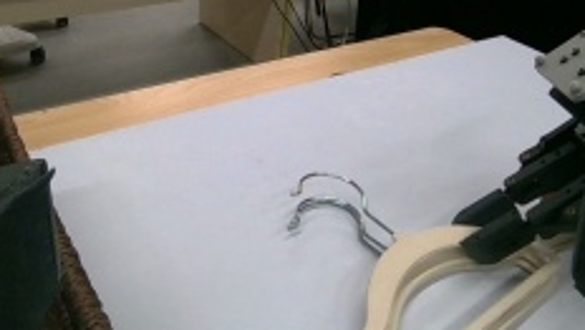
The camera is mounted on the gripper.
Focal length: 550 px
Of the spot at pixel <81, 66> and the spot at pixel <26, 245>, the one in front from the camera's view is the spot at pixel <26, 245>.
Along the camera's viewing axis, the spot at pixel <475, 180> is 45.7 centimeters out.
From where the picture was taken, the spot at pixel <437, 311> is about 33.7 centimeters away.
From the camera's viewpoint, the closer of the spot at pixel <190, 8> and the spot at pixel <500, 81> is the spot at pixel <500, 81>.
The straight-line distance between the spot at pixel <500, 81> and the spot at pixel <190, 8> is 198.6 centimeters.
In this image, the depth of the spot at pixel <99, 112> is roughly 51.8 centimeters.
distance from the spot at pixel <26, 245> to the spot at pixel <99, 112> is roughly 46.7 centimeters
A string stretched from the spot at pixel <475, 180> to the spot at pixel <437, 311> would measure 15.4 centimeters.
